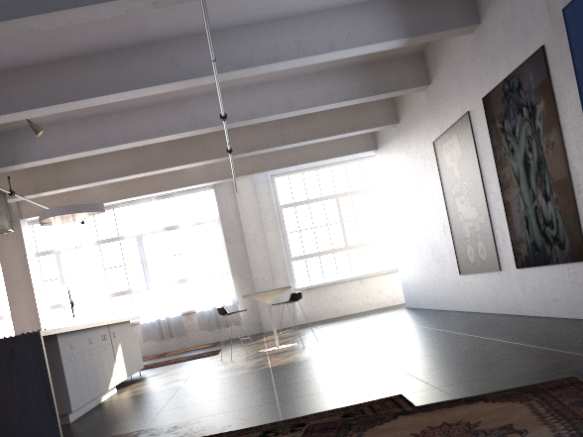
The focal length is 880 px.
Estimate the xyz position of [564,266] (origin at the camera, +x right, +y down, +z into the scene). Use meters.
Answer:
(2.82, 0.49, 9.04)

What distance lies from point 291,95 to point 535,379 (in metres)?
8.31

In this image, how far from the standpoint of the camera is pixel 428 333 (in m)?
10.9

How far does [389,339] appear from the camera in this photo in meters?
11.2

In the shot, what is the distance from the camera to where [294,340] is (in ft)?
50.0

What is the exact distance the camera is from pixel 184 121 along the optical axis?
13.1m

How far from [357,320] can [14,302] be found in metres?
7.17

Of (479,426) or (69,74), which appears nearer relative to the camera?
(479,426)

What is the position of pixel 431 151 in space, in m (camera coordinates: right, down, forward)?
(2.22, -1.06, 14.01)

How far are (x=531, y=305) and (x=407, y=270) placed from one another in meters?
7.85

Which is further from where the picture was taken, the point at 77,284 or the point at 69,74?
the point at 77,284

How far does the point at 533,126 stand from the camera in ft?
30.2

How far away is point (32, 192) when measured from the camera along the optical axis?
15797 millimetres

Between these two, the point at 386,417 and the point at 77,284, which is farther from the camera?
the point at 77,284

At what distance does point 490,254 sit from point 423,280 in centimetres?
496

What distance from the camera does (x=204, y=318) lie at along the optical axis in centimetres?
2107

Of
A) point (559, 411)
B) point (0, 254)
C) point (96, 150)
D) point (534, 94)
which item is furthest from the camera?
point (0, 254)

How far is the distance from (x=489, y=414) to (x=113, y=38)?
680 centimetres

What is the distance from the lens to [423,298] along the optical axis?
16.9 metres

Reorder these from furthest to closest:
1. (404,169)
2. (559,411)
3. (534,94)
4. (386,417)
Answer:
(404,169) → (534,94) → (386,417) → (559,411)

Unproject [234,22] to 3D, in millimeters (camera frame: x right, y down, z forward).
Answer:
(-646, -2204, 10126)

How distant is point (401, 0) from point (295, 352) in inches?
195

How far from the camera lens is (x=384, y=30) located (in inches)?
407
